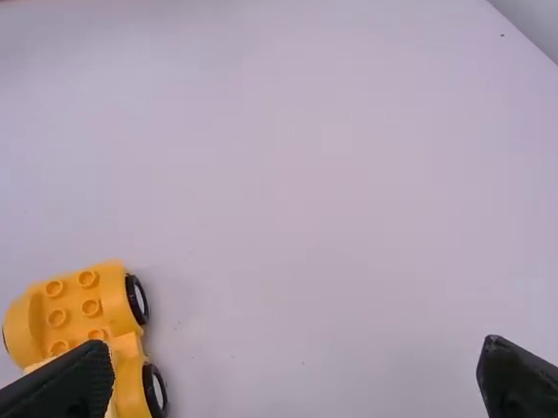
the surface at column 384, row 382 z distance from camera	195 millimeters
distance from the surface at column 514, row 54 to the surface at column 426, row 217	201 millimeters
the surface at column 514, row 54 camera depth	332 millimeters
dist the surface at column 222, row 99 to the surface at column 68, row 294	178 millimeters
distance between the surface at column 406, row 411 and the surface at column 383, row 314	50 millimeters
